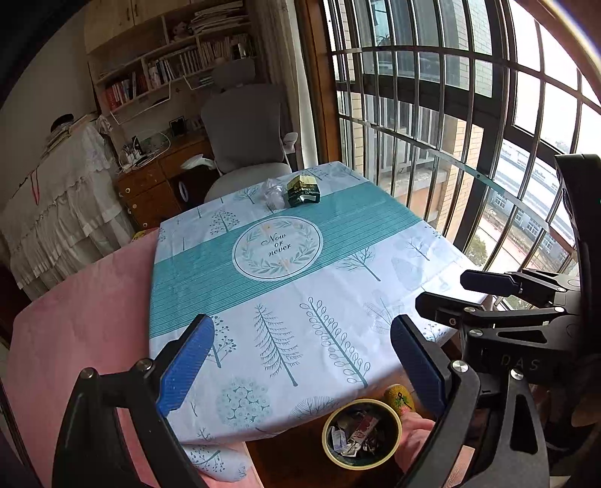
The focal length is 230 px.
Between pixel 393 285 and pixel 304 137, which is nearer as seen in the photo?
pixel 393 285

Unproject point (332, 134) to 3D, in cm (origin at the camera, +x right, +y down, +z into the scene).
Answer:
(19.6, -70.8, 123.2)

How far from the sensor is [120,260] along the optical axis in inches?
30.73

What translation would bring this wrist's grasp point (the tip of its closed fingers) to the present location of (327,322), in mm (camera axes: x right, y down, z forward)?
(45, 75, 229)

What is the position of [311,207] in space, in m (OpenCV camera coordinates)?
(0.030, -0.120, 0.592)

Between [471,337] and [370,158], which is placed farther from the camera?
[370,158]

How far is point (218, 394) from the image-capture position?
0.29 meters

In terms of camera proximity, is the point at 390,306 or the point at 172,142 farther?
the point at 172,142

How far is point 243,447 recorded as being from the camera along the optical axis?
45.2 cm

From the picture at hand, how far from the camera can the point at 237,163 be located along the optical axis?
1.29m

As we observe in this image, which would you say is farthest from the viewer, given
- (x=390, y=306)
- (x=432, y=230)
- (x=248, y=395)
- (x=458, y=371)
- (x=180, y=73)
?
(x=180, y=73)

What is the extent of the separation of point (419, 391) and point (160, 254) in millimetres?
645

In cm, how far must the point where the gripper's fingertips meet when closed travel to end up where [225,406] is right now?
26.3

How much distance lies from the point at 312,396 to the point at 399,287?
237 mm

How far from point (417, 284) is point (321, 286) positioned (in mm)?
178

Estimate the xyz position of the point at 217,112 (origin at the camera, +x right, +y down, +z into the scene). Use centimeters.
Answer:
(-47.9, -82.4, 110.1)

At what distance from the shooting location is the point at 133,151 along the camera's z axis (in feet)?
3.92

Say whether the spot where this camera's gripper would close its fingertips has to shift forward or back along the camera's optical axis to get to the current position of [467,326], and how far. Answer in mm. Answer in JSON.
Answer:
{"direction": "back", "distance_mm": 33}

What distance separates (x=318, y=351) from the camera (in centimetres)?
32.6

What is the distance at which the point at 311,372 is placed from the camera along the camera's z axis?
304 mm

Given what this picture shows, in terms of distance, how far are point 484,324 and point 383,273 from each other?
32.5 cm

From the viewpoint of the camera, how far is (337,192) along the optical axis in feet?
2.06

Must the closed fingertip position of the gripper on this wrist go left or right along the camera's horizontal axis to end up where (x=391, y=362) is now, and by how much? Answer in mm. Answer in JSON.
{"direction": "right", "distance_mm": 136}

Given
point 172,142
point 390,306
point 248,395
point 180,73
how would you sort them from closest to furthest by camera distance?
1. point 248,395
2. point 390,306
3. point 180,73
4. point 172,142

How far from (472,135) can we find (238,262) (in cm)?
76.9

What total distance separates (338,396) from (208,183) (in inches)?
62.25

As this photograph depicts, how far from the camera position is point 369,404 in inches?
23.11
